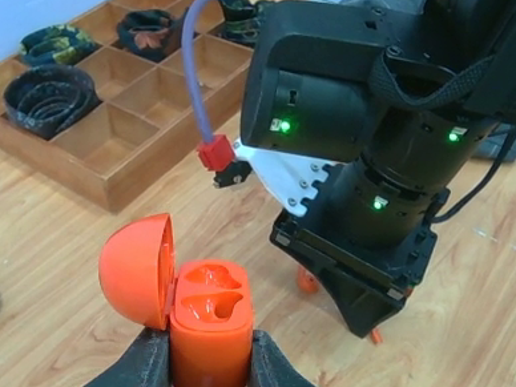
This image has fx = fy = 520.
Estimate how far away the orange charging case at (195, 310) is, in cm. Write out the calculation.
Real size ≈ 4.8 cm
Opposite edges: (129, 223), (246, 378)
Apparent size = √((246 − 129)² + (378 − 223)²) = 194 px
Distance from the camera = focal length × real size ÷ apparent size = 520 × 4.8 ÷ 194 = 12.9 cm
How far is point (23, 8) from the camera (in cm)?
62.8
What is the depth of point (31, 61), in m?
0.59
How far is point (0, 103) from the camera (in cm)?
62.7
